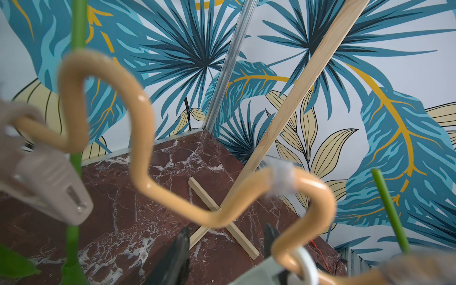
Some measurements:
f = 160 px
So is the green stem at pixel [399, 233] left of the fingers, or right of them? Right
